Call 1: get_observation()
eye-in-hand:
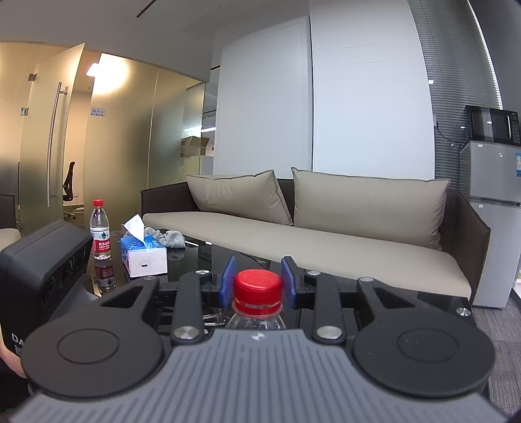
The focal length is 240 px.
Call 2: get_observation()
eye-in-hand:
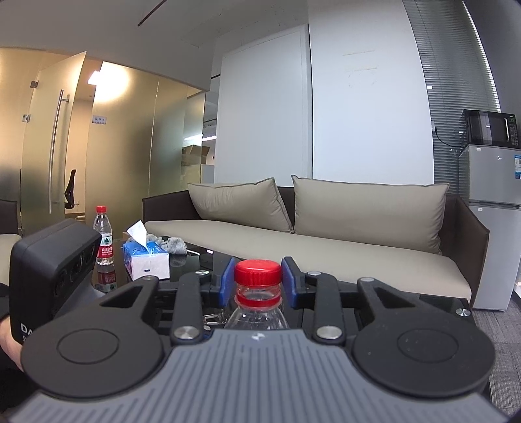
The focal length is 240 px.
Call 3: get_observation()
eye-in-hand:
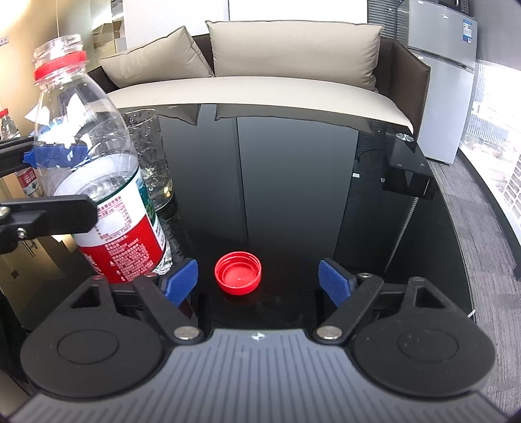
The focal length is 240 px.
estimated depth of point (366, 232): 0.7 feet
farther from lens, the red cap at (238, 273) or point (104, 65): point (104, 65)
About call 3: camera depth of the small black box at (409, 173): 1.0 feet
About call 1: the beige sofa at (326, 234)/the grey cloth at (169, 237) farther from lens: the beige sofa
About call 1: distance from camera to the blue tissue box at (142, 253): 1.9 feet
